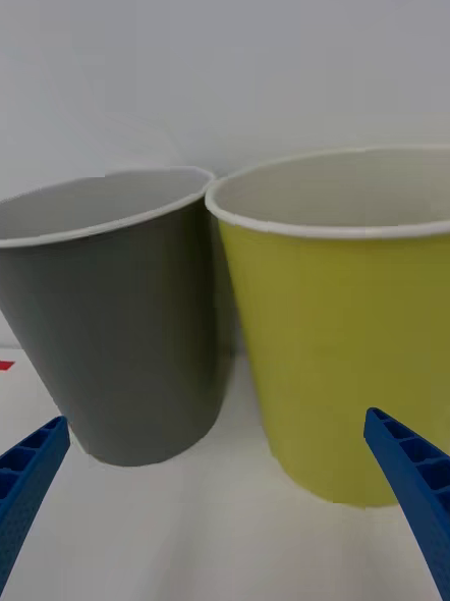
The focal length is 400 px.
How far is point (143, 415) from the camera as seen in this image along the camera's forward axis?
32.9 cm

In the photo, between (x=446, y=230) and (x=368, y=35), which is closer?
(x=446, y=230)

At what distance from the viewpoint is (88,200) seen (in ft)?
1.331

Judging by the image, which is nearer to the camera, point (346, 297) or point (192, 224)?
point (346, 297)

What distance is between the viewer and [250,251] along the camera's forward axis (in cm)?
21.9

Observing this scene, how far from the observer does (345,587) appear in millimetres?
256

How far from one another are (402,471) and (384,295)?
9.9 cm

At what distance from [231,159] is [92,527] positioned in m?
0.345

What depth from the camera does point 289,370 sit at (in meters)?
0.250

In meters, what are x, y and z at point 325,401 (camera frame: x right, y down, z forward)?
(0.062, 0.063, 0.249)

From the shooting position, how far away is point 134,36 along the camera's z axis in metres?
0.353

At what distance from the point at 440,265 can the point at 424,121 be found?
8.64 inches

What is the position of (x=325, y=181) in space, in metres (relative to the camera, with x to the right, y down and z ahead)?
(0.086, -0.102, 0.348)

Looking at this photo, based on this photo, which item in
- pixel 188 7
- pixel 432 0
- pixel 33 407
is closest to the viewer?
pixel 432 0

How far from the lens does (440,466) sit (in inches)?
4.42

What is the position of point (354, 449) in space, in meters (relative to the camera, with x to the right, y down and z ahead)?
(0.087, 0.100, 0.267)

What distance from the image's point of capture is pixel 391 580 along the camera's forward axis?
0.844 feet

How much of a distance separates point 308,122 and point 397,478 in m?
0.320

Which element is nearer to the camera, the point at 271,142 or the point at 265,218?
the point at 265,218

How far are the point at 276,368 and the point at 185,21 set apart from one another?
0.982 ft

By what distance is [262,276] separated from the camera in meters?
0.224

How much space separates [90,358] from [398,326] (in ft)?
0.676

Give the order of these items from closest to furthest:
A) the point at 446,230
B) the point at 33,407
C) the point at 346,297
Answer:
the point at 446,230
the point at 346,297
the point at 33,407
